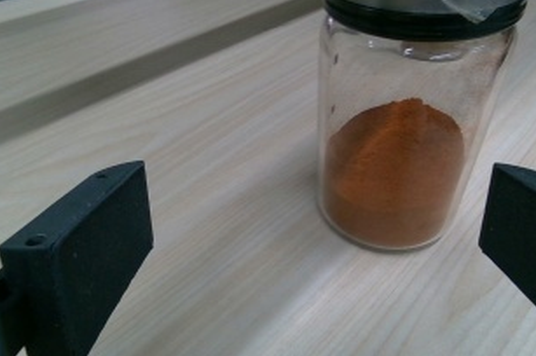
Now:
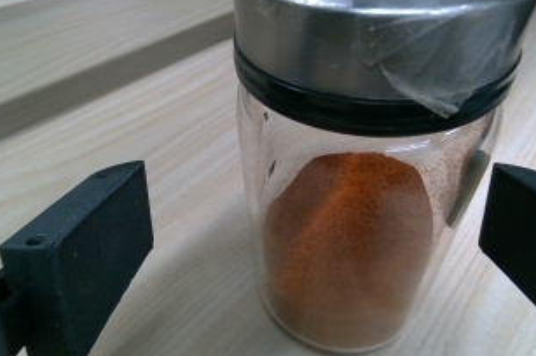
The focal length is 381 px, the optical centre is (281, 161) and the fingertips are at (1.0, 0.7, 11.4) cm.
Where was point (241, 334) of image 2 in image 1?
[306, 239]
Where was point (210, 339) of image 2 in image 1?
[280, 242]
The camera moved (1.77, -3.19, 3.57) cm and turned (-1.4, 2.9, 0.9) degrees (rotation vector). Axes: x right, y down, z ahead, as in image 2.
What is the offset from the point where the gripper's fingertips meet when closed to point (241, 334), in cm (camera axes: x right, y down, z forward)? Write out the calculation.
Match in image 1: (306, 239)
Lens distortion: small
Without the rotation = (306, 239) rotated by (1.4, -2.9, -0.9) degrees = (288, 229)
Disparity in y = 229 - 334 = -105 px
Pixels from centre = 229 - 161 = 68 px
Depth = (focal length * move down - pixels from centre * move ahead) / disparity = (381 * (-3.19) - 68 * 3.57) / (-105) = (-1215.39 - 242.76) / (-105) = -1458.15 / (-105) = 13.9 cm
Right of the camera = (x - centre x) * depth / focal length = (241 - 281) * 13.9 / 381 = -1.5 cm
Down from the camera = (y - centre y) * depth / focal length = (334 - 161) * 13.9 / 381 = 6.3 cm
From the fingertips = (right, down, depth) - fingertips = (-1.5, 6.3, 13.9) - (1.0, 0.7, 11.4) = (-2.5, 5.6, 2.5) cm
Between the fingers? no
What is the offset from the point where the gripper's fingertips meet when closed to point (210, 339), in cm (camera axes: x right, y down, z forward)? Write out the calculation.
Match in image 1: (280, 242)
Lens distortion: small
Without the rotation = (280, 242) rotated by (1.4, -2.9, -0.9) degrees = (262, 233)
Disparity in y = 233 - 339 = -106 px
Pixels from centre = 233 - 161 = 72 px
Depth = (focal length * move down - pixels from centre * move ahead) / disparity = (381 * (-3.19) - 72 * 3.57) / (-106) = (-1215.39 - 257.04) / (-106) = -1472.43 / (-106) = 13.9 cm
Right of the camera = (x - centre x) * depth / focal length = (210 - 281) * 13.9 / 381 = -2.6 cm
Down from the camera = (y - centre y) * depth / focal length = (339 - 161) * 13.9 / 381 = 6.5 cm
From the fingertips = (right, down, depth) - fingertips = (-2.6, 6.5, 13.9) - (1.0, 0.7, 11.4) = (-3.6, 5.8, 2.5) cm
Between the fingers? no
